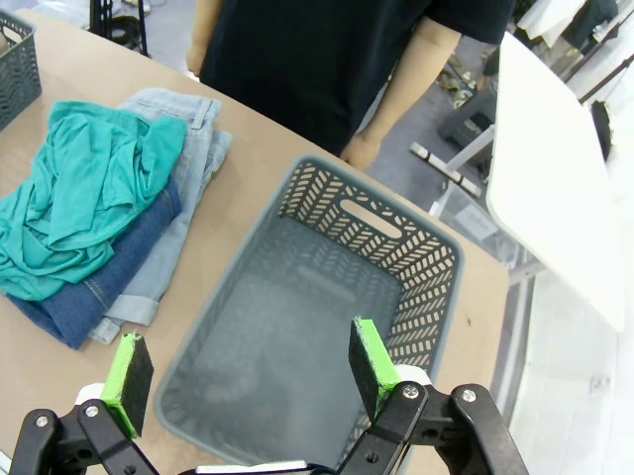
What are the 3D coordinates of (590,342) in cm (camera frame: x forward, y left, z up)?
(122.4, -121.0, -43.2)

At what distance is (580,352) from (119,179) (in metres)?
1.75

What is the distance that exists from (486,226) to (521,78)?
0.90 meters

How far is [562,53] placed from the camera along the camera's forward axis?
198.2 centimetres

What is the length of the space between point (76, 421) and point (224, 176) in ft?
1.39

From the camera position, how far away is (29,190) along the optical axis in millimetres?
293

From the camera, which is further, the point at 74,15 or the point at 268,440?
the point at 74,15

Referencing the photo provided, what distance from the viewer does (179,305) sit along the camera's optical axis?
388 millimetres

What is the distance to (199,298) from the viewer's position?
1.311ft

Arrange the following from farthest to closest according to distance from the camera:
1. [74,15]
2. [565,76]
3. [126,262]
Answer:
1. [565,76]
2. [74,15]
3. [126,262]

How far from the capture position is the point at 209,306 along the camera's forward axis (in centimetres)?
27.9

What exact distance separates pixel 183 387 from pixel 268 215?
8.19 inches

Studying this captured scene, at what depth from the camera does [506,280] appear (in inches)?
22.97

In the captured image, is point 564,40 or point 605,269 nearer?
point 605,269

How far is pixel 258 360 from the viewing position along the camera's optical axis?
39.2cm

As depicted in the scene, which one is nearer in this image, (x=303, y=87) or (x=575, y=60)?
(x=303, y=87)

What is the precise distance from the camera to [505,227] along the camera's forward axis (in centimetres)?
65.5

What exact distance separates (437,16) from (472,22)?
0.05 m

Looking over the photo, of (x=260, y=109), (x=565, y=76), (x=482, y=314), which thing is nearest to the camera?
(x=482, y=314)

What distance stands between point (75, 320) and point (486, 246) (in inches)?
76.29

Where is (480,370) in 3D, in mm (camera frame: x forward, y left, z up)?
(489, -249, -192)

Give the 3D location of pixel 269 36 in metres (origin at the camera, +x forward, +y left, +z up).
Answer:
(0.486, 0.074, 0.323)

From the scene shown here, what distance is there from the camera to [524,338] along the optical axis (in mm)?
1660
